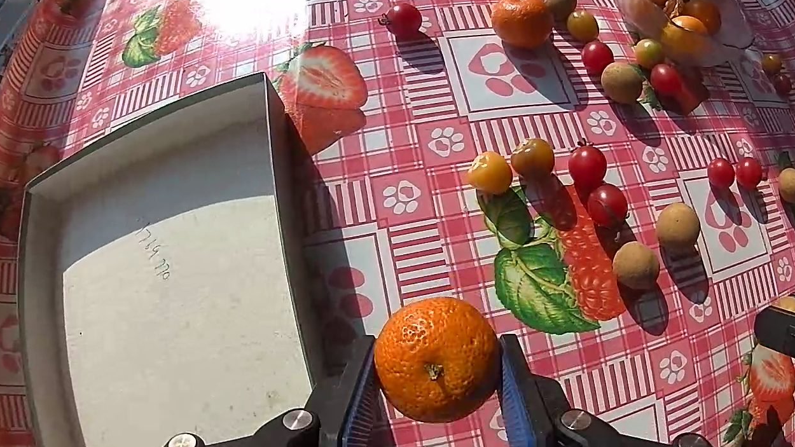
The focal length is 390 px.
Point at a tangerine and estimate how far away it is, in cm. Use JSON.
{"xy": [435, 350], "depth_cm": 10.0}
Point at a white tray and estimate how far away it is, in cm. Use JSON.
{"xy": [163, 319], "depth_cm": 17.6}
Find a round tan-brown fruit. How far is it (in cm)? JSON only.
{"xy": [679, 227], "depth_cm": 18.2}
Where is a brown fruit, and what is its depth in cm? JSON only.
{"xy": [622, 84], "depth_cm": 20.7}
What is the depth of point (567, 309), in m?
0.192
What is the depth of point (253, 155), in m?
0.201
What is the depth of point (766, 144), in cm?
22.9
